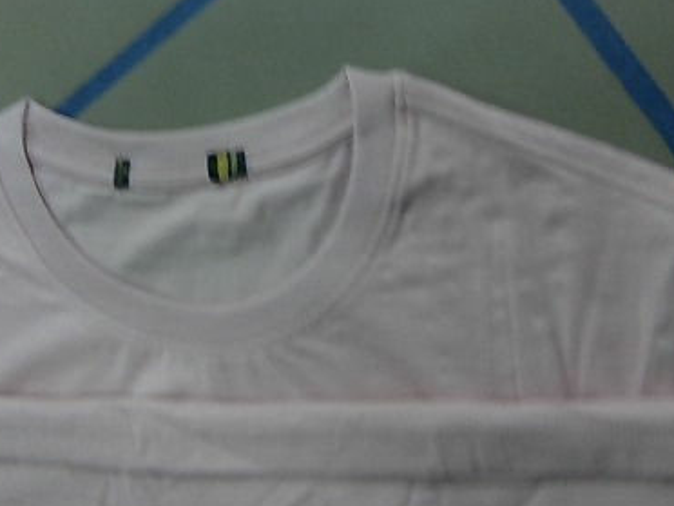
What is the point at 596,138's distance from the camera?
30.5 cm

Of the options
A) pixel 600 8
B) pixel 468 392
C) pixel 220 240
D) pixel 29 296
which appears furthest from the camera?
pixel 29 296

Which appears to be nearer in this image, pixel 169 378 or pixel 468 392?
pixel 468 392

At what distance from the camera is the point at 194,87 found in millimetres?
352

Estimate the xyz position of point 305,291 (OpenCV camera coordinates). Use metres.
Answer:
(-0.013, 0.015, 0.339)

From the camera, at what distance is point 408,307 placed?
1.075 ft

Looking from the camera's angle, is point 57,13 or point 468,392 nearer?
point 468,392

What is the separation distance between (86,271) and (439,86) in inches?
6.84

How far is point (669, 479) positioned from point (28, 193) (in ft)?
0.943

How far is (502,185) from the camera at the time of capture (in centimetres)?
31.5

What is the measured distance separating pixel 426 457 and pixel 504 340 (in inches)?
2.18

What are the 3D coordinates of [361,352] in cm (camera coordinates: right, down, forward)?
(1.0, 3.9, 33.5)

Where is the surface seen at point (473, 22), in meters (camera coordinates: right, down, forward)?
(0.052, -0.088, 0.316)

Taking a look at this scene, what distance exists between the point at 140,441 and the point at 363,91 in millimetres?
177

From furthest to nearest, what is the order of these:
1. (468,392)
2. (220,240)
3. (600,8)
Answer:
(220,240) → (468,392) → (600,8)

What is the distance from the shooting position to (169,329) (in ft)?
1.175

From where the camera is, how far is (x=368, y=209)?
1.085ft

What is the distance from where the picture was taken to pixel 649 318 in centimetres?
30.1

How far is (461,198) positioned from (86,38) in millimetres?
182

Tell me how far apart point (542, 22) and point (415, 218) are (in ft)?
0.287

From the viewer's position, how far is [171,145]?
0.355m

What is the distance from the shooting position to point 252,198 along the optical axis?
34.5 cm
